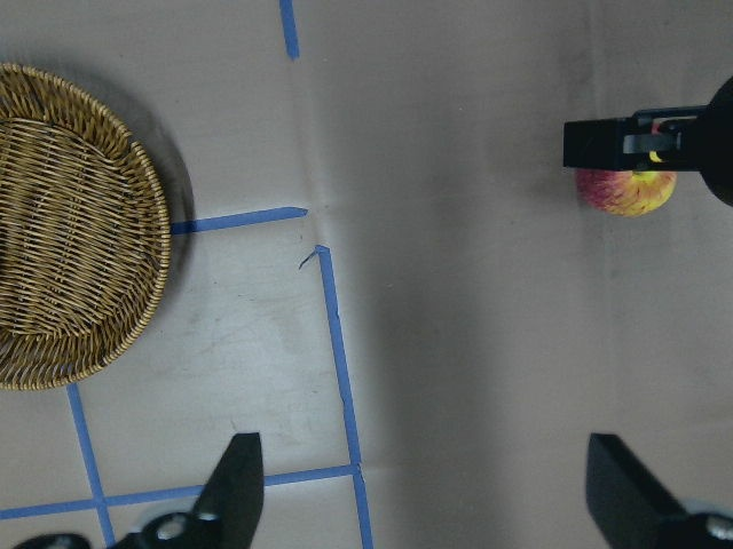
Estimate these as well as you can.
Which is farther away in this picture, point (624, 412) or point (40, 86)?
Point (624, 412) is farther.
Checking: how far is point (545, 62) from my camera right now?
16.7 inches from the camera.
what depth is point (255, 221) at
Close to 17.3 inches.
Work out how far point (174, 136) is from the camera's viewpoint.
It's roughly 16.9 inches from the lens.
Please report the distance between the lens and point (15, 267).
Close to 17.3 inches.
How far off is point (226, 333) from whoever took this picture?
Somewhere near 17.9 inches.
